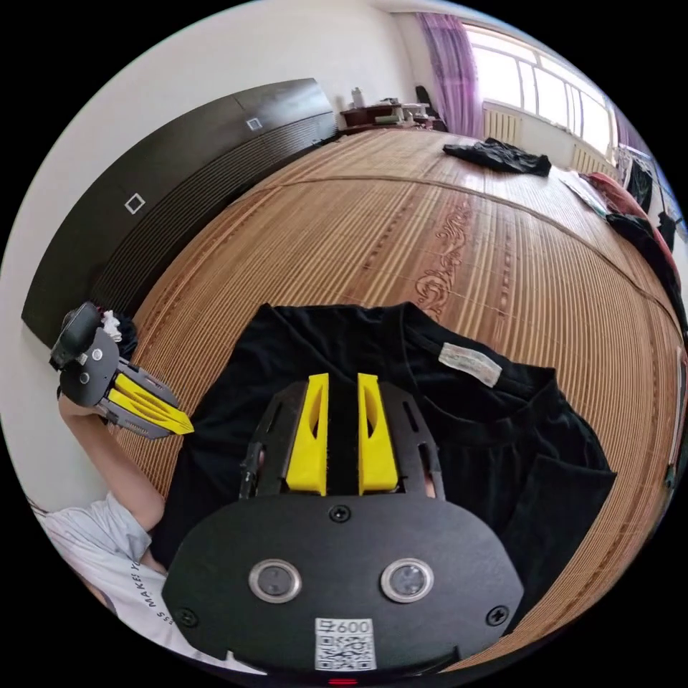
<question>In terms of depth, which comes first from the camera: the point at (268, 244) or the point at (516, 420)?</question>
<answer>the point at (516, 420)</answer>
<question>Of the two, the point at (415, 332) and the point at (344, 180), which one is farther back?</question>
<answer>the point at (344, 180)</answer>
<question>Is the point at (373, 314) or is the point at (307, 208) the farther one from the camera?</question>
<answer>the point at (307, 208)</answer>
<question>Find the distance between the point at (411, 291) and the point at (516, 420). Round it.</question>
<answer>approx. 0.32 m</answer>
